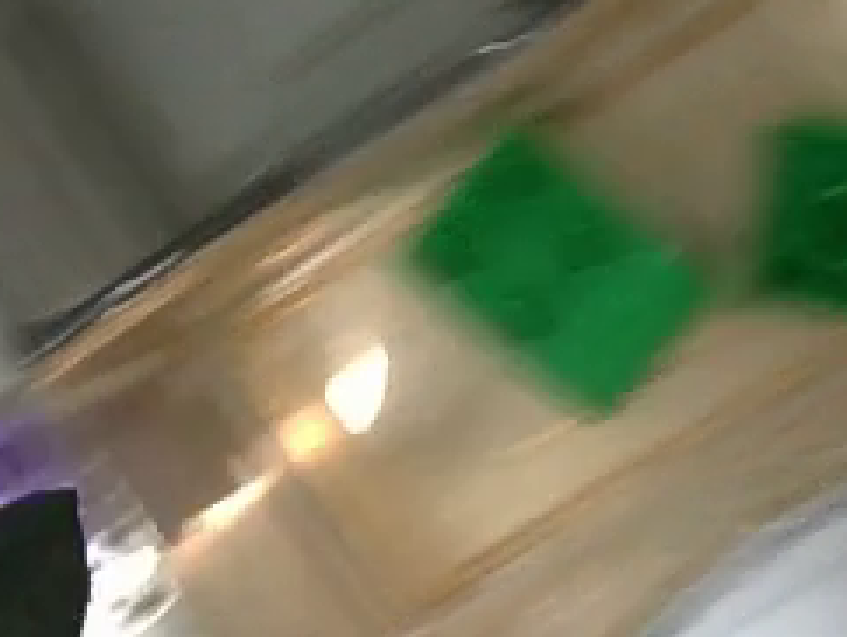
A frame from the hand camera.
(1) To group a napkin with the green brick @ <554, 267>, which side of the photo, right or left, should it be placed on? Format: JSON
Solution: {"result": "right"}
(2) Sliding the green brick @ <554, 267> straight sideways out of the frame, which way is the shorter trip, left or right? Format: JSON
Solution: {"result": "right"}
